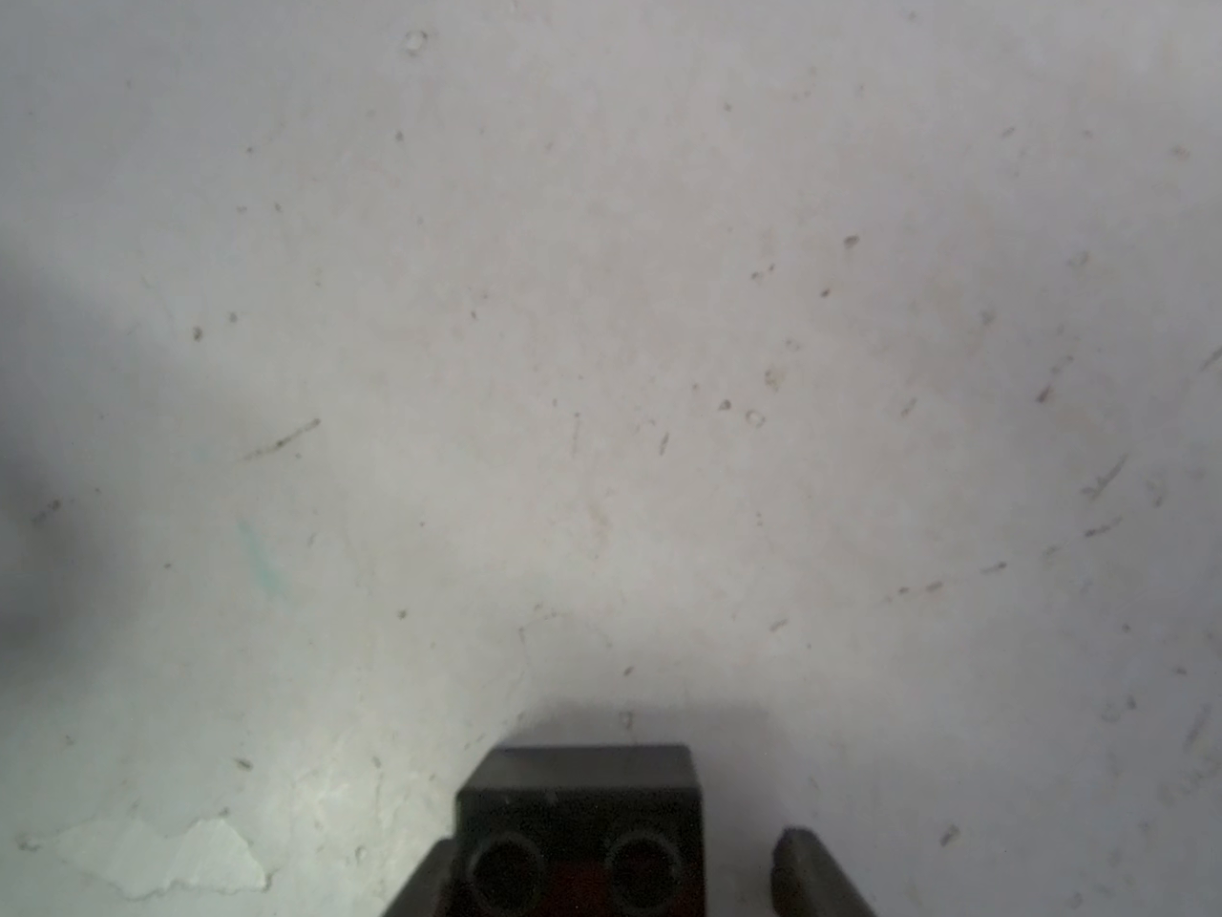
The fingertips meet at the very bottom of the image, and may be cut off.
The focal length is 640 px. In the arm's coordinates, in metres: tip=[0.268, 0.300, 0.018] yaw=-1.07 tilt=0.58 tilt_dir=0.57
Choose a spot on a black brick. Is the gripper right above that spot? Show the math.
Black brick: pixel (582, 840)
Spot straight below the gripper: (620, 872)
Offset right in the image: about -0.003 m
Offset up in the image: about 0.011 m
Image right, in the arm's axes = (cos(yaw), sin(yaw)) = (cos(-1.07), sin(-1.07)) = (0.480, -0.877)
Image up, in the arm's axes = (-sin(yaw), cos(yaw)) = (0.877, 0.480)
Move = offset right * image right + offset up * image up = -0.003 * (0.480, -0.877) + 0.011 * (0.877, 0.480) = (0.008, 0.008) m
Target = tip + move = (0.268, 0.300) + (0.008, 0.008) = (0.276, 0.308) m
Length of the move = sqrt(0.008^2 + 0.008^2) = 0.011 m
Lined up (within 0.02 m)? 0.011 < 0.02, so yes
